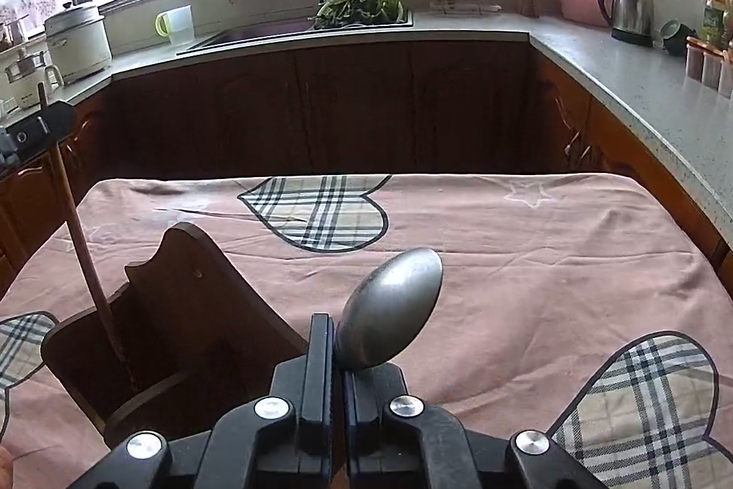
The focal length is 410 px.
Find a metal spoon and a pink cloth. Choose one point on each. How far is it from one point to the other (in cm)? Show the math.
Metal spoon: at (392, 307), depth ~ 9.7 cm
Pink cloth: at (523, 264), depth ~ 35.0 cm
Difference across the image ~ 16.4 cm
Depth difference = 35.0 - 9.7 = 25.3 cm
Total distance = sqrt(difference across the image**2 + depth difference**2) = sqrt(16.4**2 + 25.3**2) = 30.2 cm
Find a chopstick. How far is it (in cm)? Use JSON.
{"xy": [89, 260], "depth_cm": 17.6}
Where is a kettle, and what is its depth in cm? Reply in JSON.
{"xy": [631, 7], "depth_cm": 87.6}
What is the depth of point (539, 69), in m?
0.96
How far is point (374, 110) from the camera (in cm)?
125.5
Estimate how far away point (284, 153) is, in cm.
139.9
